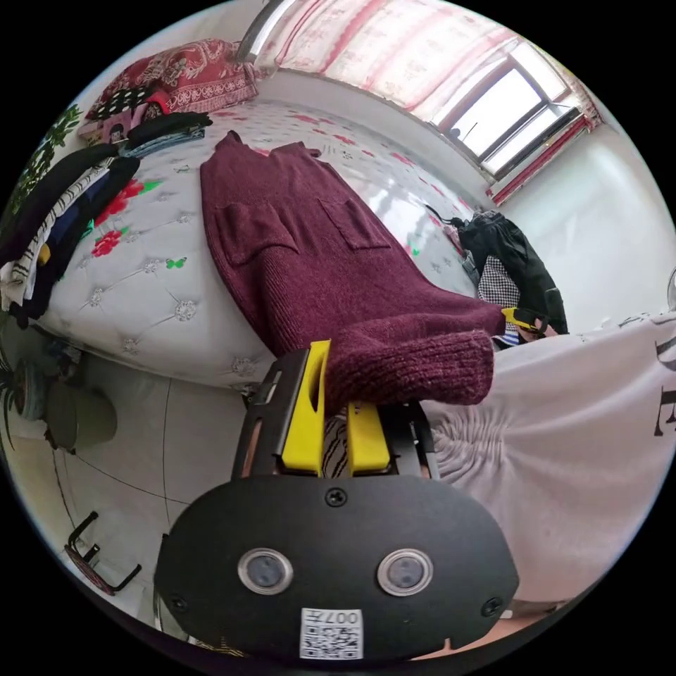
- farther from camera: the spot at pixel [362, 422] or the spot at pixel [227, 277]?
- The spot at pixel [227, 277].
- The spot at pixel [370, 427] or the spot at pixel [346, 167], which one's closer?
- The spot at pixel [370, 427].
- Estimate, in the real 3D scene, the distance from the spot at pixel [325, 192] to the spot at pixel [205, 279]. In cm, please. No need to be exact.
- Approximately 36 centimetres.
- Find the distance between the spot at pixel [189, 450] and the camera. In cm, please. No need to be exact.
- Approximately 60 centimetres.
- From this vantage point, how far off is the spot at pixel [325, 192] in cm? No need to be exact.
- Approximately 40 centimetres.
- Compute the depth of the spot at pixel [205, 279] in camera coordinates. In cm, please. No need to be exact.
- Approximately 23 centimetres.
